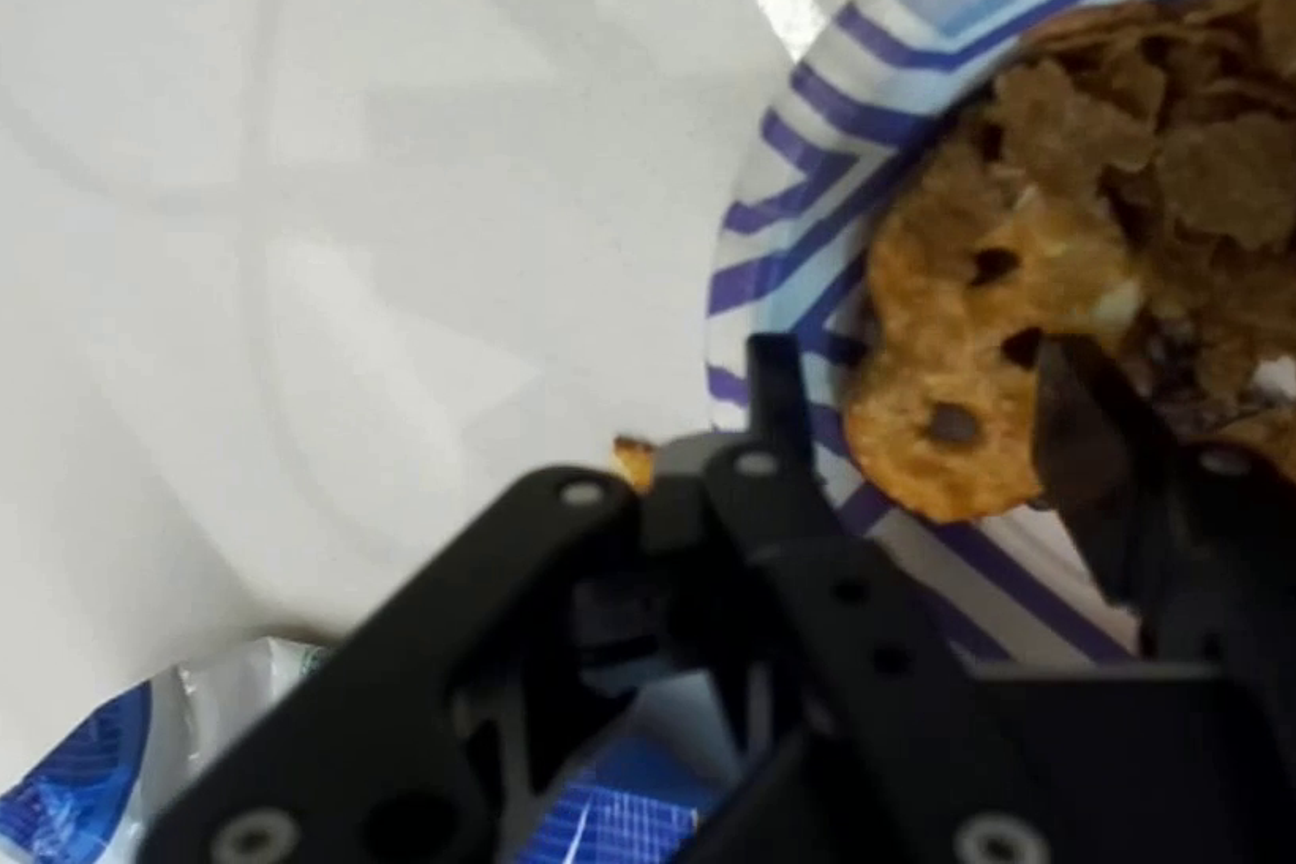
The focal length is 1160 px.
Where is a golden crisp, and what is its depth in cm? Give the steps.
Position in the image: (1235, 163)
Endpoints: (1217, 233), (1245, 116)
Apparent span = √((1245 − 1217)² + (233 − 116)²) = 120 px
Real span ≈ 1.6 cm
Depth = focal length × real span / apparent span = 1160 × 1.6 / 120 = 15.5 cm
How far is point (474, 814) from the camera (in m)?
0.082
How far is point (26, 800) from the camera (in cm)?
22.9
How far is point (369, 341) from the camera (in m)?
0.237
